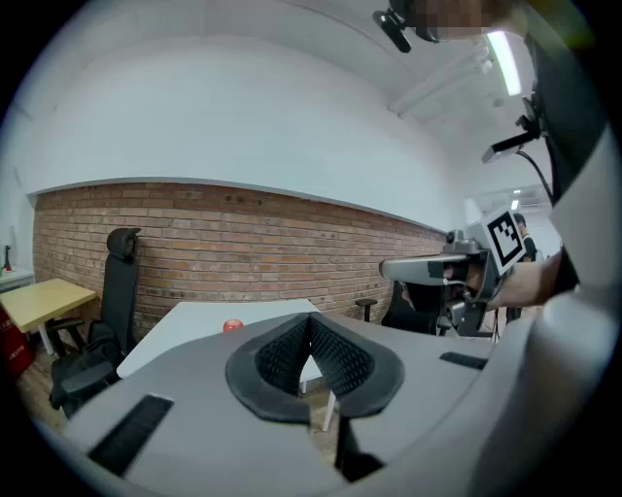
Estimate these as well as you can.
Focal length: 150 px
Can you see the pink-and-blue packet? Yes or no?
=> no
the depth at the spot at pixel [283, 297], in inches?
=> about 36 inches
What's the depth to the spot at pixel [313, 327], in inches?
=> about 4 inches
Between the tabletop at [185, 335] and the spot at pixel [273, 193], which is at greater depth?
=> the spot at pixel [273, 193]
